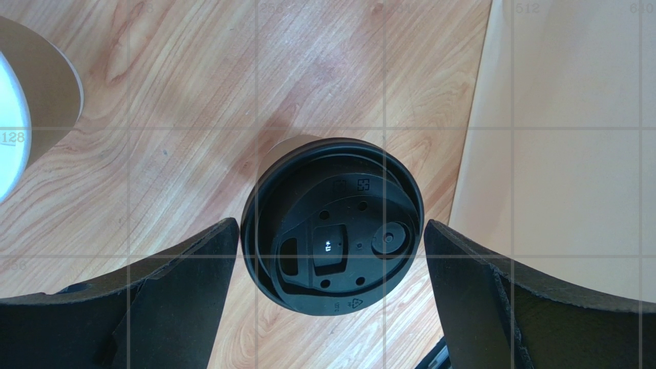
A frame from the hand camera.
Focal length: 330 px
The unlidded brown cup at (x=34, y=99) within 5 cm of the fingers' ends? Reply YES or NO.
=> NO.
